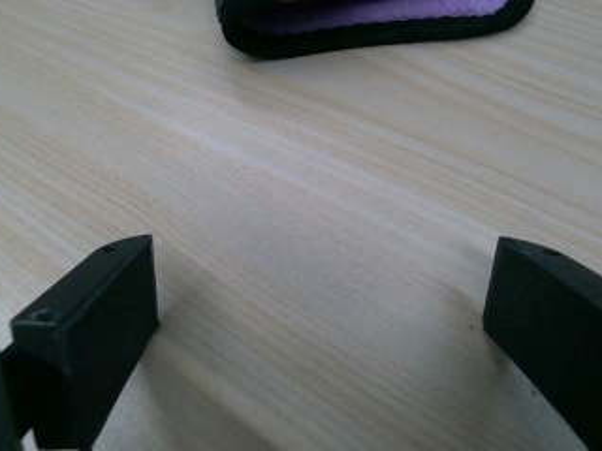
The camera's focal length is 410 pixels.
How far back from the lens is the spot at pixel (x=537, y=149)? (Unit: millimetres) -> 133 mm
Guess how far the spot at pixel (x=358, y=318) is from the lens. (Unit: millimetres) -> 104 mm
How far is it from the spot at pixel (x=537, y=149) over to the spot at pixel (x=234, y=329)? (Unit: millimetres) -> 109 mm
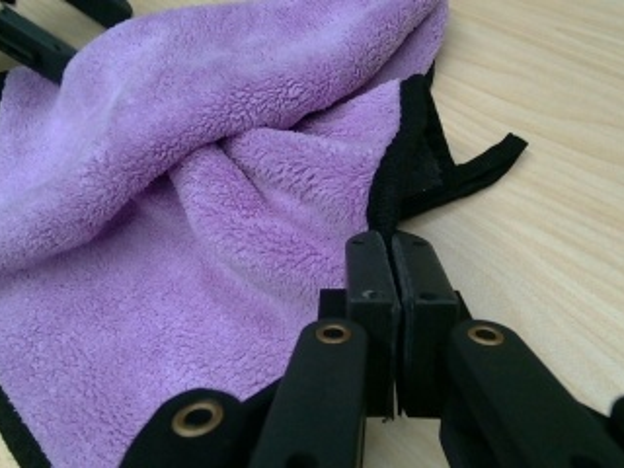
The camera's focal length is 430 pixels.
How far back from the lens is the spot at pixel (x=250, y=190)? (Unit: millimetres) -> 165 mm
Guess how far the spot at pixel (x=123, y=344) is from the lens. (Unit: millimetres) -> 165 mm
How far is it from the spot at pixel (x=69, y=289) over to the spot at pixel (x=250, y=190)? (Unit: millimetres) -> 89 mm
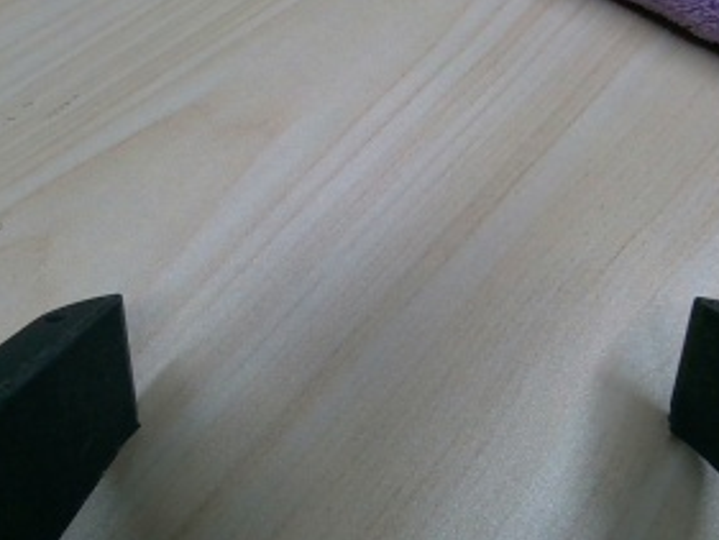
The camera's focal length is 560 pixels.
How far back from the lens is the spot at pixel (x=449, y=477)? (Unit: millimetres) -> 95 mm
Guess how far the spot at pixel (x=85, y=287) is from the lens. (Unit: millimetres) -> 110 mm
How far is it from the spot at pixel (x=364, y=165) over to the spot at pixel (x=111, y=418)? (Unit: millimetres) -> 74 mm
